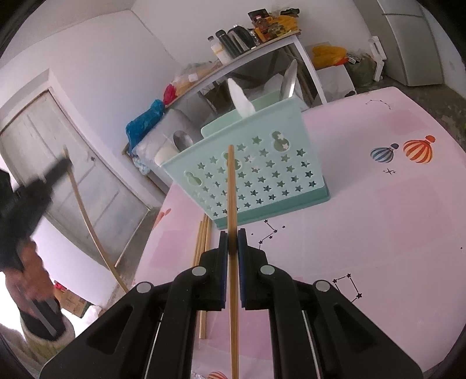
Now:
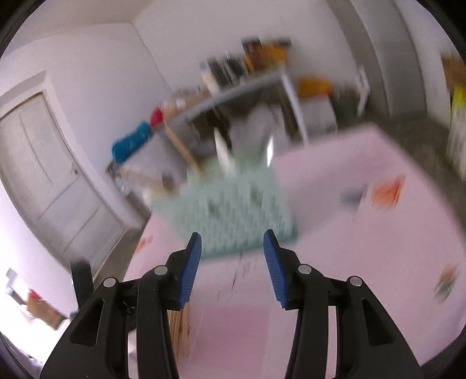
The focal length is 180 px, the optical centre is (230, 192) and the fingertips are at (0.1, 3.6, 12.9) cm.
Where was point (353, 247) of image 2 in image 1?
[391, 206]
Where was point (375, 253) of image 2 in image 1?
[415, 213]
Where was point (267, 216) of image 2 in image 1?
[295, 174]
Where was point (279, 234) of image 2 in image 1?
[308, 195]
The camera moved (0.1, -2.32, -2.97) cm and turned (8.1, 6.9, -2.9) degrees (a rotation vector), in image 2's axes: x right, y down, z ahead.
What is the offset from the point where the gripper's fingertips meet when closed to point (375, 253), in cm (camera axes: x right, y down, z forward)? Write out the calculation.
Match in image 1: (415, 213)
Lens distortion: too large to triangulate
Depth by eye ≈ 16.7 cm
Right of the camera ≈ 18.8 cm
Down from the camera ≈ 8.0 cm
From the fingertips = (right, down, depth) - fingertips = (18.8, 8.0, 16.7) - (0.1, 3.6, 12.9) = (18.7, 4.4, 3.8) cm
Is that point where the fingertips would close? no
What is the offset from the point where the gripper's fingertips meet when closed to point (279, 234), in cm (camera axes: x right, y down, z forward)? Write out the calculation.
Match in image 1: (308, 195)
Lens distortion: too large to triangulate
Depth by eye ≈ 25.2 cm
Right of the camera ≈ 7.2 cm
Down from the camera ≈ 6.2 cm
From the fingertips = (right, down, depth) - fingertips = (7.2, 6.2, 25.2) - (0.1, 3.6, 12.9) = (7.1, 2.6, 12.3) cm
Is that point where the fingertips would close? no
